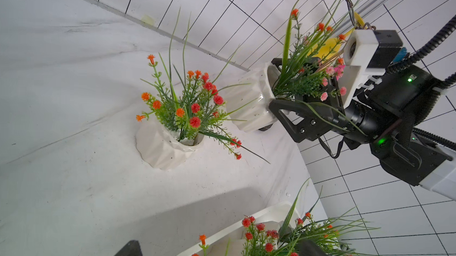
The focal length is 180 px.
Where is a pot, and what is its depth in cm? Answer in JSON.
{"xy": [162, 150], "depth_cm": 25.5}
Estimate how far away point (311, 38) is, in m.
0.24
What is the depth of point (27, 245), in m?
0.17
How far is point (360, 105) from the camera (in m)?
0.29
